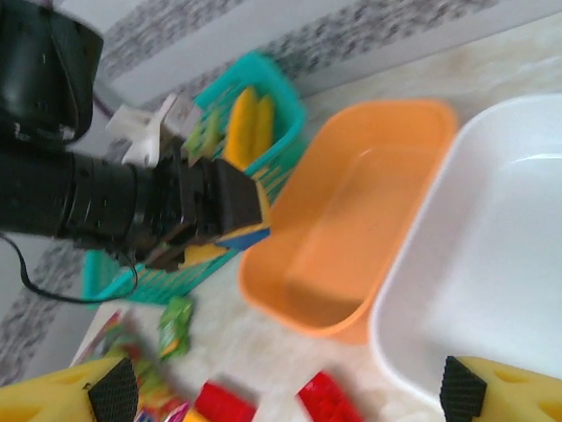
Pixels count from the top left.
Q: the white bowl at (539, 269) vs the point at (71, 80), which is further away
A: The white bowl at (539, 269).
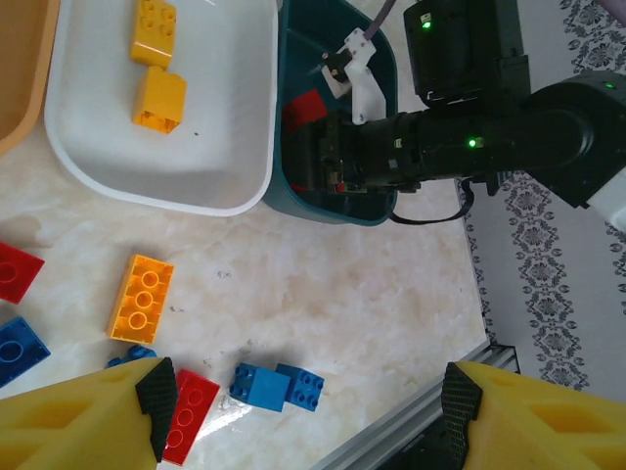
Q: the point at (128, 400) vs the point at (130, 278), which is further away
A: The point at (130, 278).
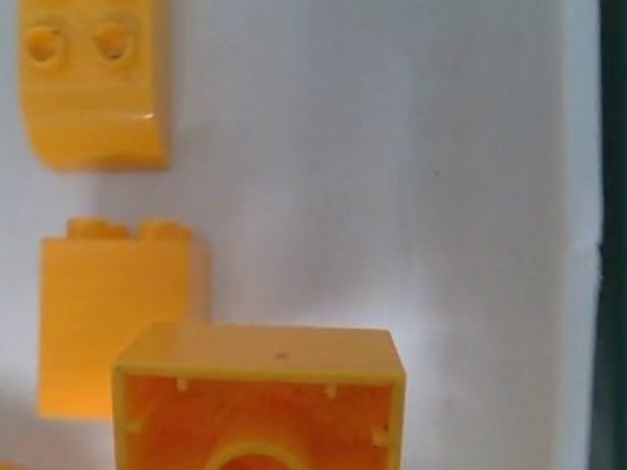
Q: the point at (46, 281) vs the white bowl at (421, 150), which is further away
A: The white bowl at (421, 150).
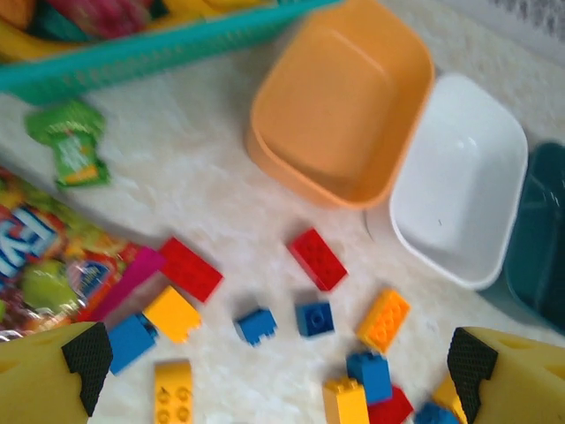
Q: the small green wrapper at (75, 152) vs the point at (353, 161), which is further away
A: The point at (353, 161).
